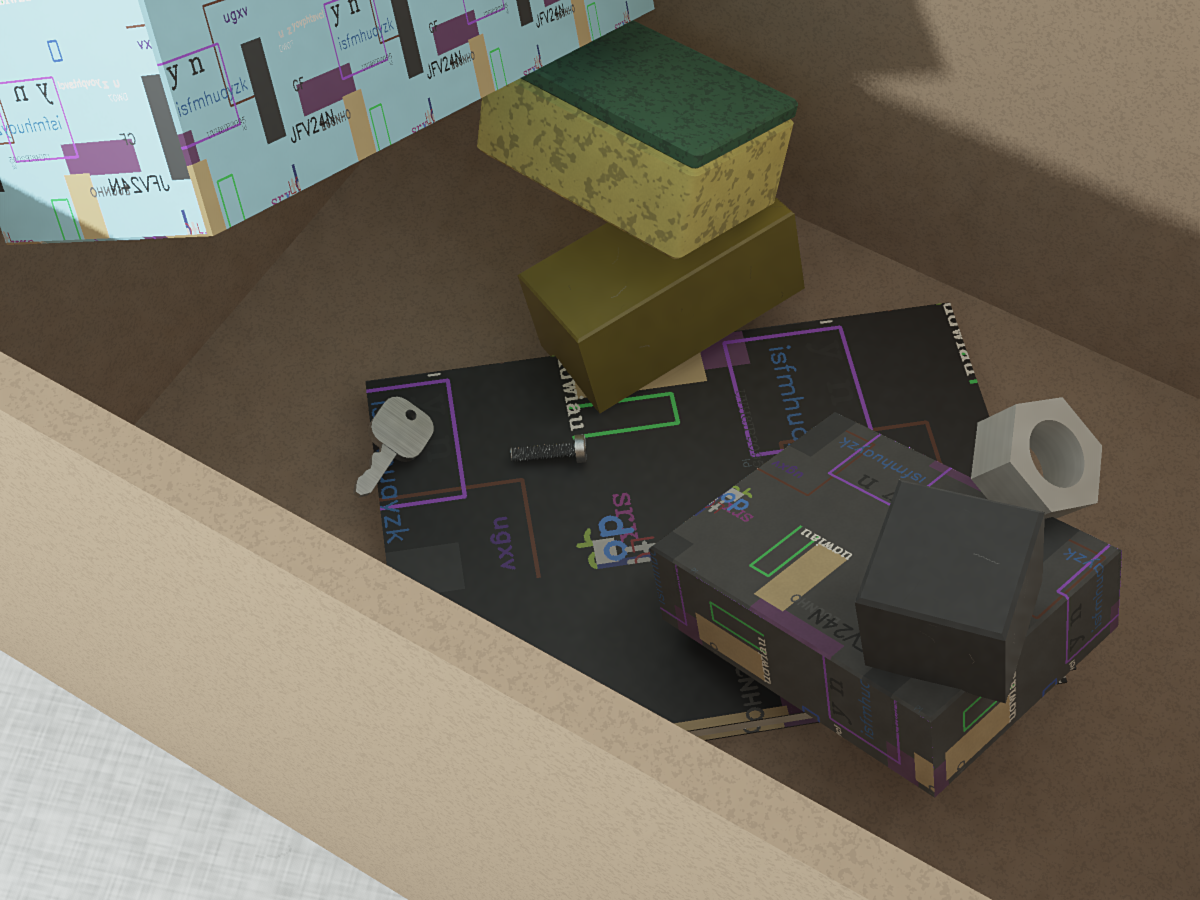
| the box at (804, 579) distance from lens | 46 centimetres |
| the spot at (783, 320) or the sponge at (645, 136) in front | the sponge at (645, 136) |
| distance camera to the key at (394, 439) | 53 centimetres |
| the spot at (1055, 381) camera distance | 57 centimetres |
| the spot at (293, 823) distance from viewpoint | 48 centimetres |
